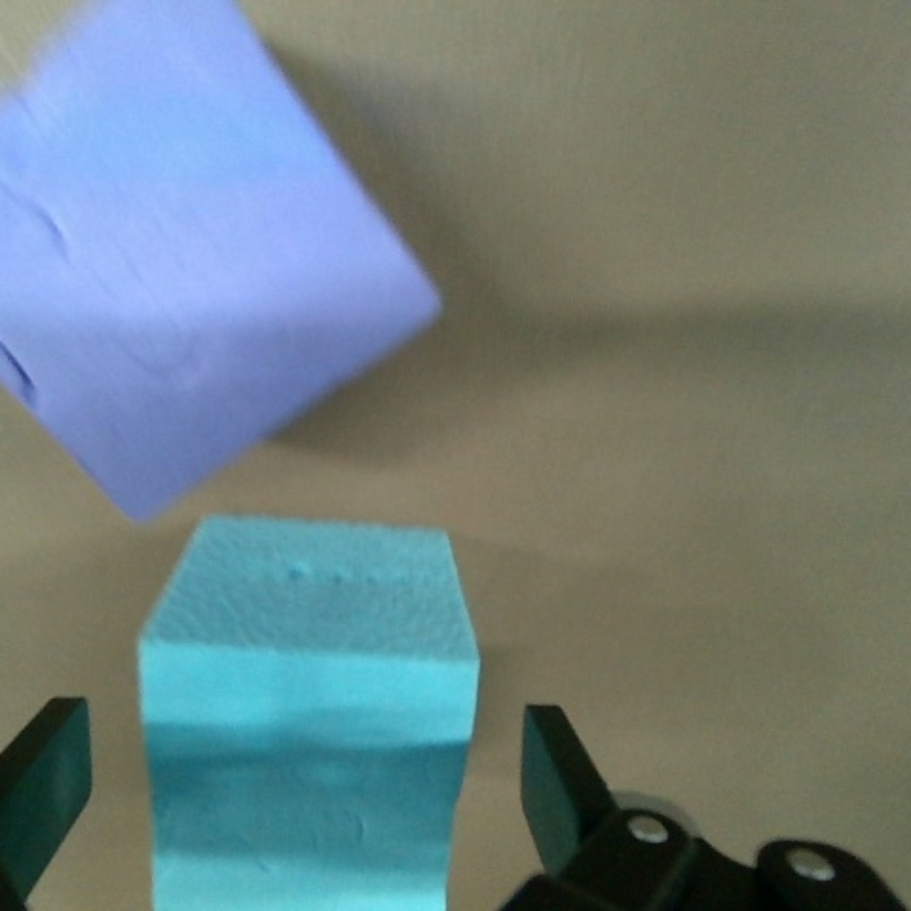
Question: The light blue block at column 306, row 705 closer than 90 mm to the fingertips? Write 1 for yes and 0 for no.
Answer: 1

